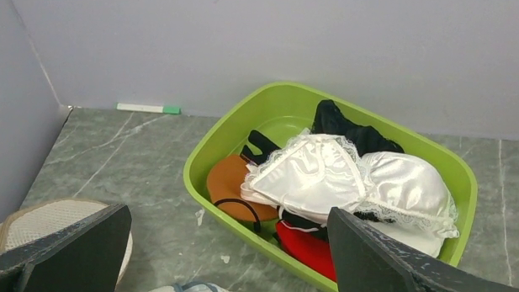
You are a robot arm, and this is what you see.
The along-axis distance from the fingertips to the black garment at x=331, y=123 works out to 309 mm.
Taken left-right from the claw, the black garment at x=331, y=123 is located 133 mm right.
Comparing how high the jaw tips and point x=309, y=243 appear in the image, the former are higher.
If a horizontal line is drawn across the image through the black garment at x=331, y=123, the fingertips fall below it.
